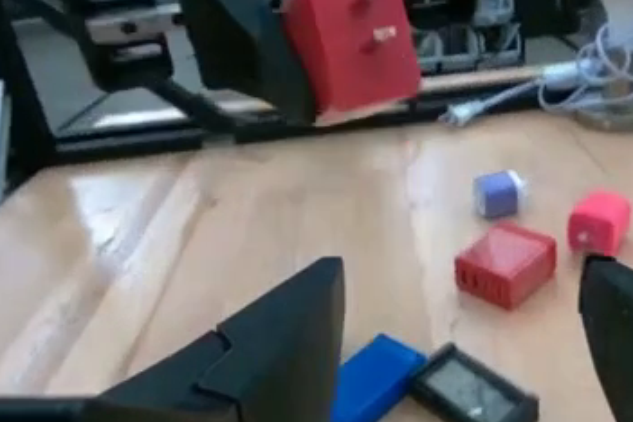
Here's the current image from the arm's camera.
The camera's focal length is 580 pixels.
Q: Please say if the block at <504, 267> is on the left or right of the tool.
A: I'm going with right.
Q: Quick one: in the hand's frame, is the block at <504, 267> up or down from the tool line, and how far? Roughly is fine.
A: It's 0.12 m down.
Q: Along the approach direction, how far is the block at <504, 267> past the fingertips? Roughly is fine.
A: The block at <504, 267>: 0.23 m.
